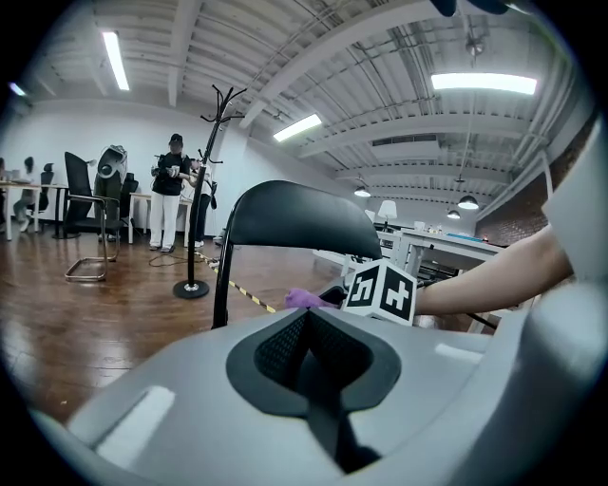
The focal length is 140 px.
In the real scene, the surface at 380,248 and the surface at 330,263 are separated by 8.0 ft, point to point.
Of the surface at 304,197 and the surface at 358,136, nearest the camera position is the surface at 304,197.
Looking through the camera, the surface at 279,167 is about 11.8 ft away.
